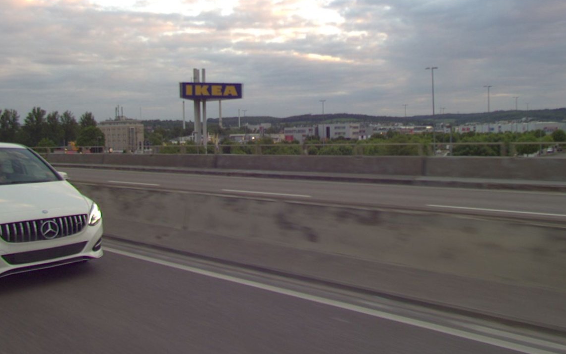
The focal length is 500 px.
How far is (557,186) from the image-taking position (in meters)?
12.4

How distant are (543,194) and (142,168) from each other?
18.1 m

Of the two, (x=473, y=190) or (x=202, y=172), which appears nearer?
(x=473, y=190)

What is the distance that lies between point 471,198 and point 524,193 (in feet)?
6.47

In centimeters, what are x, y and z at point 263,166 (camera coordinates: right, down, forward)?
(-77, -40, 1925)

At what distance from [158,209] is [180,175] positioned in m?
13.4

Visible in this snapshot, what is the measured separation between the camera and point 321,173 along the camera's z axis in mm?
17482

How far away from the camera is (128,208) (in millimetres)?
8747

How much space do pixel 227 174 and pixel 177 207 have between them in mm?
11861

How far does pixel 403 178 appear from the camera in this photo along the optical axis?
15042 mm

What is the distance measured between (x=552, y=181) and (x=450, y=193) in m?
2.89

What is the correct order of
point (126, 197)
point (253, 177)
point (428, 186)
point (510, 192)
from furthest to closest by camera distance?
point (253, 177) → point (428, 186) → point (510, 192) → point (126, 197)

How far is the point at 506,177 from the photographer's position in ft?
44.9

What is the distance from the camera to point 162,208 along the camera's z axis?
809 cm

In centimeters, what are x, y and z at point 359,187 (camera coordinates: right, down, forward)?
(218, 27, 1443)

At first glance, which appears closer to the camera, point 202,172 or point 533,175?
point 533,175

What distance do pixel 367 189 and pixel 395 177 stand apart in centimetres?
236

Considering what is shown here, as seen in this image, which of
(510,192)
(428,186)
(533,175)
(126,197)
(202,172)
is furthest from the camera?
(202,172)

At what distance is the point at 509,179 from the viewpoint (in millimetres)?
13521

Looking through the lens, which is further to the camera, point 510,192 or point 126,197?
point 510,192

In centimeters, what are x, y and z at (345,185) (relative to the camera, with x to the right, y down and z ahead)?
(187, 24, 1499)

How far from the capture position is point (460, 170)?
569 inches

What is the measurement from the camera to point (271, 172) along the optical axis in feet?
61.8
